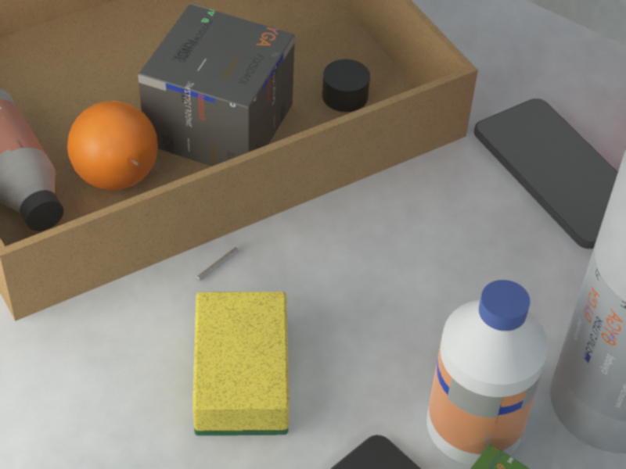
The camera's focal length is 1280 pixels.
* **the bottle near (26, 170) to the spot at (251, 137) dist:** 17.4 cm.
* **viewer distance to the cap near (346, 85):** 106.9 cm.
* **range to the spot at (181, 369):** 91.3 cm.
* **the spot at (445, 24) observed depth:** 116.7 cm.
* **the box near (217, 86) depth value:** 98.4 cm.
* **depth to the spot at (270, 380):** 86.6 cm.
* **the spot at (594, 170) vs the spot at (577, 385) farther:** The spot at (594, 170).
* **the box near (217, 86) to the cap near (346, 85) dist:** 13.2 cm.
